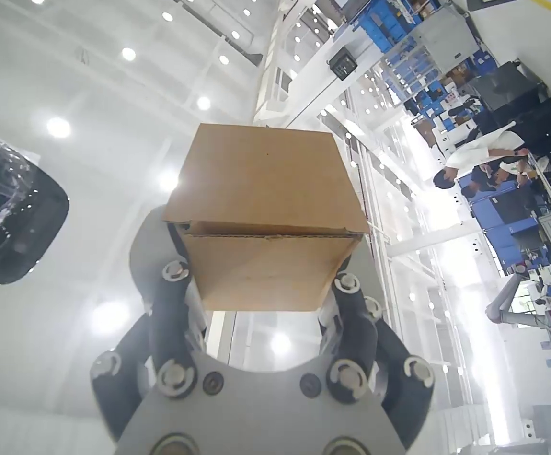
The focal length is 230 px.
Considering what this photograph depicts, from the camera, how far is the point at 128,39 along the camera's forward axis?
6758 millimetres

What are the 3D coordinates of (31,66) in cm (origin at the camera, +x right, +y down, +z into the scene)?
(-642.3, -424.7, 499.0)

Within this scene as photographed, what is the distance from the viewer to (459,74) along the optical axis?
584.8 cm

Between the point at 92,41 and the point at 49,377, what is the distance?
908.3 centimetres

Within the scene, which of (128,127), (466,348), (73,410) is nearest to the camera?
(73,410)

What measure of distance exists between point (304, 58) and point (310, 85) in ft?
5.306

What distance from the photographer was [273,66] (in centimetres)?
807.3

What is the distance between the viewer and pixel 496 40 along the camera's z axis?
3350 millimetres

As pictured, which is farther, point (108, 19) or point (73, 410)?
point (108, 19)

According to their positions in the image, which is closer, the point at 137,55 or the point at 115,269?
the point at 115,269

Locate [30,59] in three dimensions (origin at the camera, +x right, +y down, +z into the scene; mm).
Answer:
(-6508, -4493, 4996)

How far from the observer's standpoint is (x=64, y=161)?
5.173 meters

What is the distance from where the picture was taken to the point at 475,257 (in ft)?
26.092

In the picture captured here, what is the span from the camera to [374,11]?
5.307 metres

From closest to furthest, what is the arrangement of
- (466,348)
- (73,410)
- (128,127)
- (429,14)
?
(73,410), (429,14), (128,127), (466,348)

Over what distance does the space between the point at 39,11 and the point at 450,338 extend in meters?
16.151

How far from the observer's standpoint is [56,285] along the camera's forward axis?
4.560 m

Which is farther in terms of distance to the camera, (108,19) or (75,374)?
(108,19)

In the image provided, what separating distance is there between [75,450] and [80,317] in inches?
110.06

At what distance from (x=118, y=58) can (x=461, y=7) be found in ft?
29.177

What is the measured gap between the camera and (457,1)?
149.16 inches

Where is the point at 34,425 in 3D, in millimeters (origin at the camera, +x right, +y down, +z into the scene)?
(-4887, 4073, 3820)

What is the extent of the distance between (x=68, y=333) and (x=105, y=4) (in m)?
10.034
